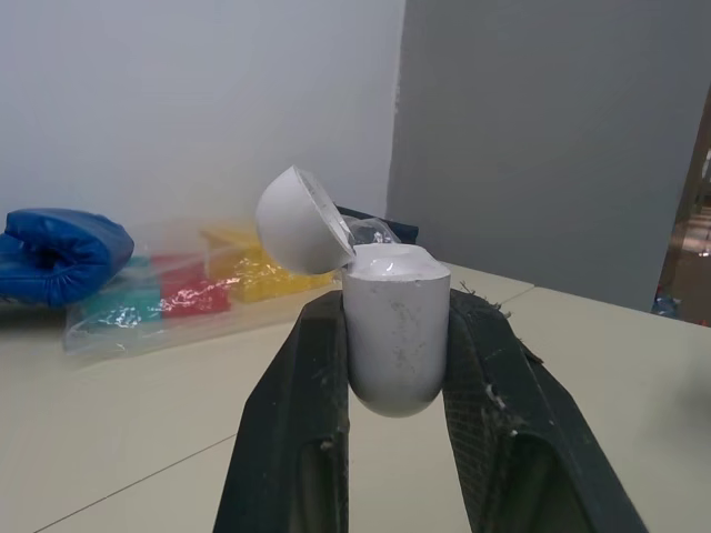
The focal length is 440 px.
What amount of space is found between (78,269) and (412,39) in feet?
2.60

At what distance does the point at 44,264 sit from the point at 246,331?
0.634ft

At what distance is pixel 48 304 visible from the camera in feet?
1.24

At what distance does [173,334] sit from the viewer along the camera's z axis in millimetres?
410

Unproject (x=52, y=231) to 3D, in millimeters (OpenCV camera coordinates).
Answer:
(-268, -31, 379)

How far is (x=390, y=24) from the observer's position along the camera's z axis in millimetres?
870

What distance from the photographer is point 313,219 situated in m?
0.08

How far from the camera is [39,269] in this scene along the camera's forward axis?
38.3cm

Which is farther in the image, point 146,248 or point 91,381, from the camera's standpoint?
point 146,248

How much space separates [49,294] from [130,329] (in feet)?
0.24

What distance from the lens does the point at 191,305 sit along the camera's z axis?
16.68 inches

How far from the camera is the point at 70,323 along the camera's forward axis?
0.38 metres

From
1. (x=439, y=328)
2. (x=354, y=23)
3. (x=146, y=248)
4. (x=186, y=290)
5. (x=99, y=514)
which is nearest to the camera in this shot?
(x=439, y=328)

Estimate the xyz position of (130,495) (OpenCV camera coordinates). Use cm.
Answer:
(-12.3, 12.5, 23.3)

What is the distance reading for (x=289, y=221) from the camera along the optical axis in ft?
0.26

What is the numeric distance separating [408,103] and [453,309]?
3.054 feet

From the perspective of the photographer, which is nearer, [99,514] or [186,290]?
[99,514]

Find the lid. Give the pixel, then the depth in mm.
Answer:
(298, 220), 78 mm
